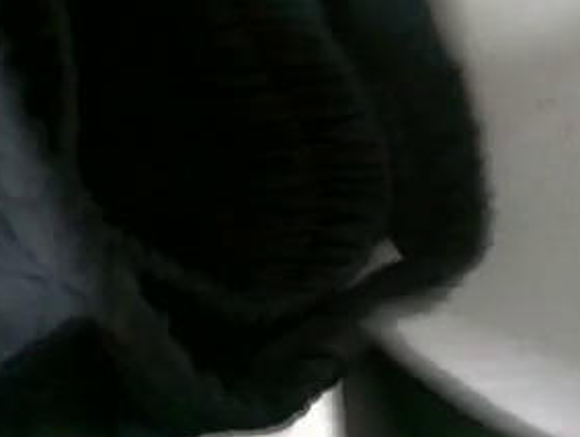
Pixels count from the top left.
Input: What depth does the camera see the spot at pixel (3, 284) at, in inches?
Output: 7.4 inches
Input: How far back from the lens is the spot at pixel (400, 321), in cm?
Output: 15.9 centimetres
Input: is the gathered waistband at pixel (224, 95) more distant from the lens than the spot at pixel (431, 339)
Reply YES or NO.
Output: NO
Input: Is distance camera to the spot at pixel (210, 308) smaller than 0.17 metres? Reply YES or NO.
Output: YES
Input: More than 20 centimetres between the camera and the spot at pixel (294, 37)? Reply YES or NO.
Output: NO
